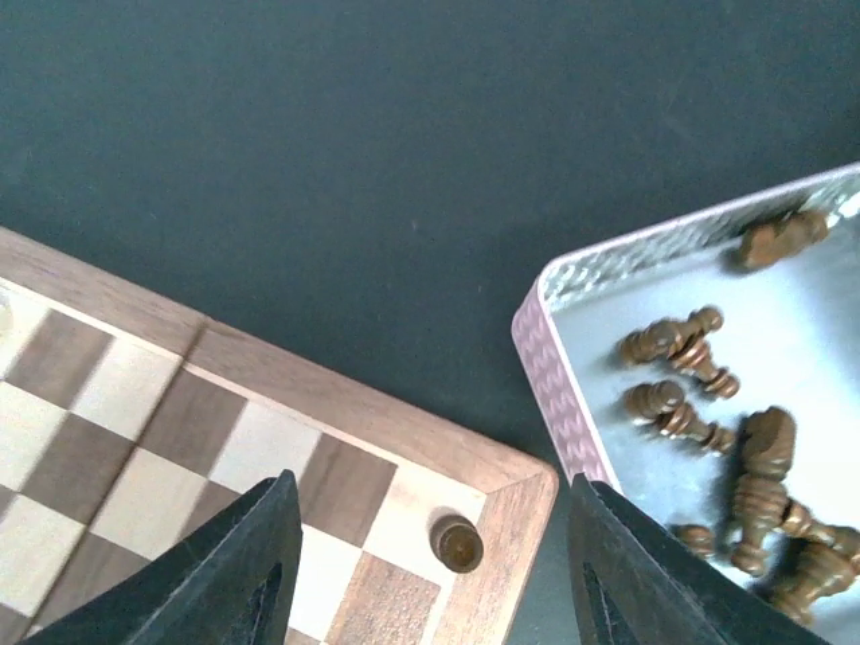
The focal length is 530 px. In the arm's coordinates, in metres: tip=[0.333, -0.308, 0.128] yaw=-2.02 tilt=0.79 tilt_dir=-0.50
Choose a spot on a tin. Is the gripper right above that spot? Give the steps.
Tin: pixel (540, 352)
Where the gripper would land: (422, 510)
Offset right in the image ≈ 0.042 m
Offset up in the image ≈ 0.056 m
Image right, in the arm's axes = (cos(yaw), sin(yaw)) = (cos(-2.02), sin(-2.02)) = (-0.434, -0.901)
Image up, in the arm's axes = (-sin(yaw), cos(yaw)) = (0.901, -0.434)
Move = offset right · image right + offset up · image up = 0.042 · (-0.434, -0.901) + 0.056 · (0.901, -0.434) = (0.032, -0.062) m
Target = tip + move = (0.333, -0.308) + (0.032, -0.062) = (0.365, -0.370) m
Distance to move = √(0.032² + (-0.062)²) = 0.070 m
Lined up (within 0.02 m)? 0.070 ≥ 0.02, so no
